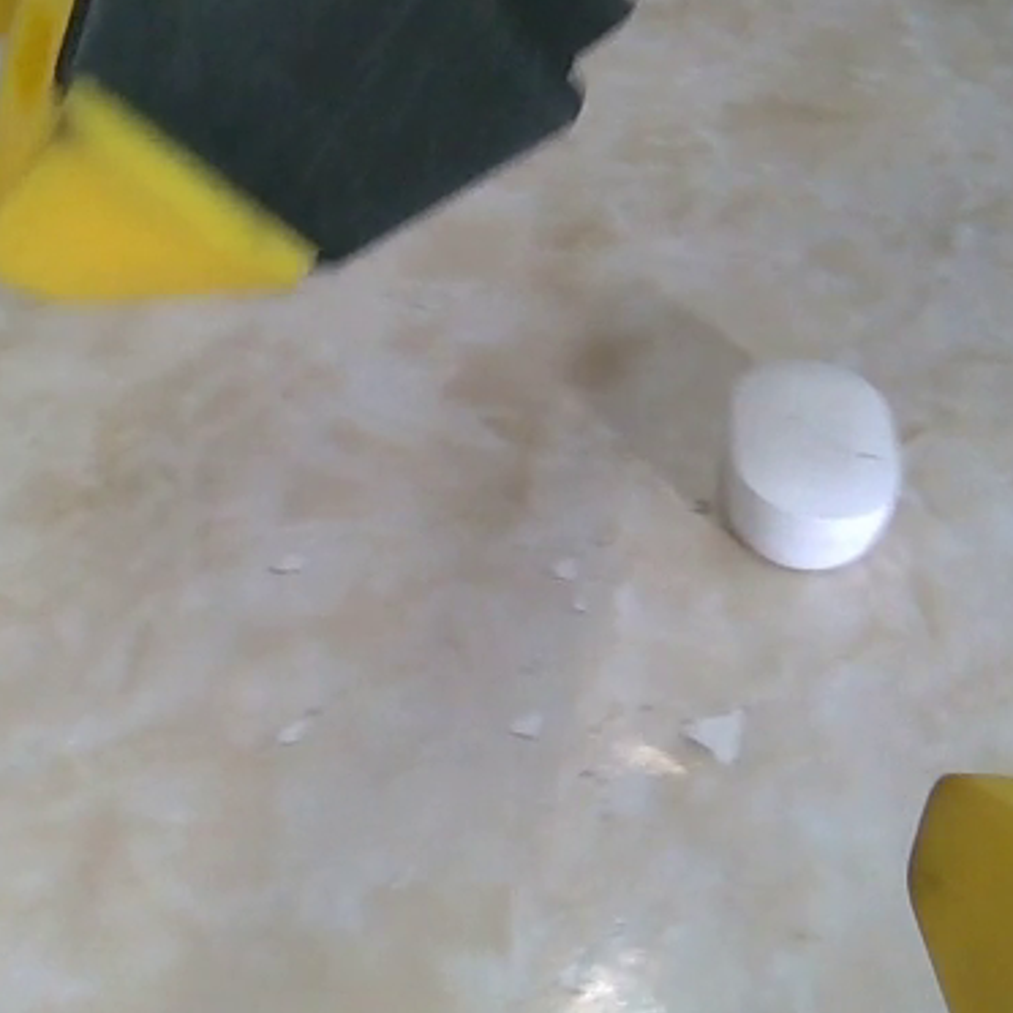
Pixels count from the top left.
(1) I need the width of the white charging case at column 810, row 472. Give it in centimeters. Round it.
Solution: The width across the white charging case at column 810, row 472 works out to 4 cm.
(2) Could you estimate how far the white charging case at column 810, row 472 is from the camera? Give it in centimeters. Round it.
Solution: The white charging case at column 810, row 472 is at a depth of 26 cm.
